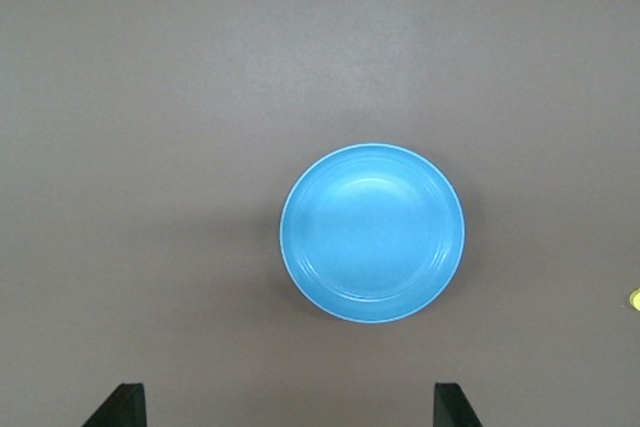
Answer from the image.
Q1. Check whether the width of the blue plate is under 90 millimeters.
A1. No

